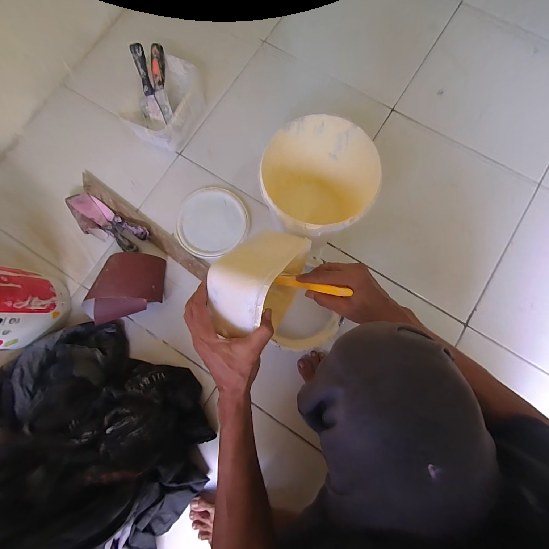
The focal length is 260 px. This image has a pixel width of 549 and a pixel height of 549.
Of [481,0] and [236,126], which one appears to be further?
[481,0]

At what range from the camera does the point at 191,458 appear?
0.53 m

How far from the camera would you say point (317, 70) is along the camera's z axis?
676 mm

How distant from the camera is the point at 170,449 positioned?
49.8cm

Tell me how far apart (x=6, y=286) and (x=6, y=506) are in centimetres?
34.4

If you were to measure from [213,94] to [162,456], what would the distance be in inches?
33.31

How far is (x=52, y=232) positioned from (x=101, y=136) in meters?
0.29

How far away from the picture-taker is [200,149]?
2.187ft

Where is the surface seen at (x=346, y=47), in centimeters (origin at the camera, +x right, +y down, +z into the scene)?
(19.2, -60.5, 68.0)

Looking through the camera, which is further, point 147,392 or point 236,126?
point 236,126

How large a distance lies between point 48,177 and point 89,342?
463mm

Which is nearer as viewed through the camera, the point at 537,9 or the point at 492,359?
the point at 492,359

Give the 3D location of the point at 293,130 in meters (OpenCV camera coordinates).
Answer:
(0.036, -0.269, 0.476)

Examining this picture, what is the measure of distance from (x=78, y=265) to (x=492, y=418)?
2.721 feet

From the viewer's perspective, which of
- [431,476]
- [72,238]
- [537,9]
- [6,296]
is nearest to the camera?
[431,476]

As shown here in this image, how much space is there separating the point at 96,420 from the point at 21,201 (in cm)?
60.2

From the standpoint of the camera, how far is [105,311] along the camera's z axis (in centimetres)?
53.1

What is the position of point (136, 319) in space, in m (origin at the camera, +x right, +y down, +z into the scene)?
(-0.322, 0.106, 0.597)

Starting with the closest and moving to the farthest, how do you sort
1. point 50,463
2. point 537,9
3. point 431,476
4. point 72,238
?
1. point 431,476
2. point 50,463
3. point 72,238
4. point 537,9

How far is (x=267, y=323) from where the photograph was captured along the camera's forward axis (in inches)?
12.62

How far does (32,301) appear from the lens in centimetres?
51.3

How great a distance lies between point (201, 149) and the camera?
0.67 meters

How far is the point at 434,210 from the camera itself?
2.054ft
